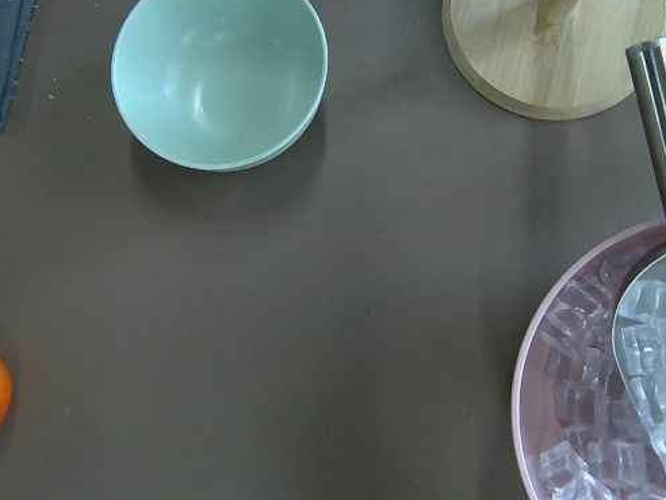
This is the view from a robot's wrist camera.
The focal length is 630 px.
(1) Which has more distance from the camera: the spot at pixel (657, 310) or the spot at pixel (10, 60)?
Solution: The spot at pixel (10, 60) is farther.
(2) the depth at the spot at pixel (148, 315)?
Solution: 43 centimetres.
(3) How far apart are the spot at pixel (657, 310) and the spot at pixel (268, 270) in real space, point to point?
Solution: My estimate is 23 centimetres.
(4) How far away does the spot at pixel (190, 12) sit from the point where this was shot?
Solution: The spot at pixel (190, 12) sits about 41 centimetres away.
